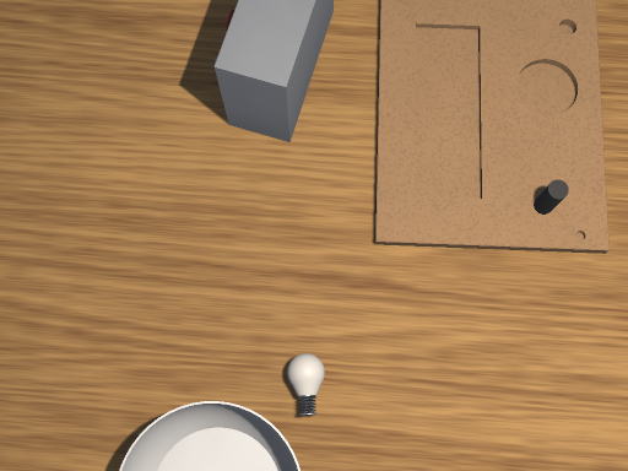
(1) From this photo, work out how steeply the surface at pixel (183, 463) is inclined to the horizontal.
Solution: about 0 deg
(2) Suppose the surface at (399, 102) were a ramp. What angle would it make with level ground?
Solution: about 0 deg
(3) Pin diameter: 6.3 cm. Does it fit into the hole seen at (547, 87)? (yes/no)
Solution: no
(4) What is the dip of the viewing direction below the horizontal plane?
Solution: about 75 deg
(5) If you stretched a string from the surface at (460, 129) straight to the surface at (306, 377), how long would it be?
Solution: about 20.3 cm
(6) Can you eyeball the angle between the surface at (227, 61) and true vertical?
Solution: about 90 deg
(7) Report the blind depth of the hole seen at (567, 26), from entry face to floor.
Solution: about 0.8 cm
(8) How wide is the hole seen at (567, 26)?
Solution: about 1.2 cm
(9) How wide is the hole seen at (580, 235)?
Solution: about 0.6 cm
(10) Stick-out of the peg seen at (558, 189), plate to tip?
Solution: about 3.5 cm
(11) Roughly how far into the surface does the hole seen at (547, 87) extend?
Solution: about 0.7 cm
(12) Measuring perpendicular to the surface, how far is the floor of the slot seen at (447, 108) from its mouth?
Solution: about 0.5 cm
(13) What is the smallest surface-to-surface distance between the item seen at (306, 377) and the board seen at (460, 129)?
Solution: about 8.6 cm
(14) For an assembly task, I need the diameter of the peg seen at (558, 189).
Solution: about 1.3 cm
